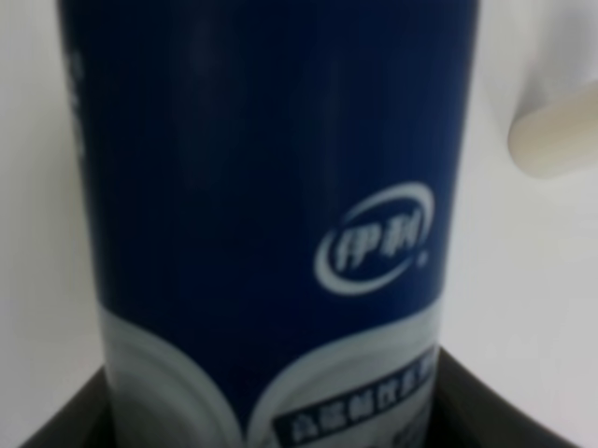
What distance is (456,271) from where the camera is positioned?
0.361 metres

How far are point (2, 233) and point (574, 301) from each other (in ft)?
1.129

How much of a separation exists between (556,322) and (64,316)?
300mm

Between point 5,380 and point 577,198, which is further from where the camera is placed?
point 577,198

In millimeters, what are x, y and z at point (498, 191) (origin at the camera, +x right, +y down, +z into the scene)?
(128, -29, 380)

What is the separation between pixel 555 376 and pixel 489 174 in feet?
0.452

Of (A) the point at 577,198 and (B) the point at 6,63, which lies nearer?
(B) the point at 6,63

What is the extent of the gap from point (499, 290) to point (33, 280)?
0.271 metres

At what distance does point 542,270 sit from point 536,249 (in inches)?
0.55

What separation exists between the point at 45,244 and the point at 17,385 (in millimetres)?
63

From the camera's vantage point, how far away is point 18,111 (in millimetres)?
269

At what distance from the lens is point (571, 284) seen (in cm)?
38.9

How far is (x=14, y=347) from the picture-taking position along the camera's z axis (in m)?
0.256

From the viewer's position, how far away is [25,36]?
0.271 m

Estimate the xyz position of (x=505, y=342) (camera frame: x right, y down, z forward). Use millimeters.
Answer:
(127, 67, 366)

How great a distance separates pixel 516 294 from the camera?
37.4 cm

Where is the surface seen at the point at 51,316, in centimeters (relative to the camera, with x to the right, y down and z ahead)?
(-11.4, 3.7, 26.2)

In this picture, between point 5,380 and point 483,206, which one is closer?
point 5,380

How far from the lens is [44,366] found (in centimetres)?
25.8

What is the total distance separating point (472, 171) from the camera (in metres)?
0.373

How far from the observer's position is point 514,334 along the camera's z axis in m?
0.369
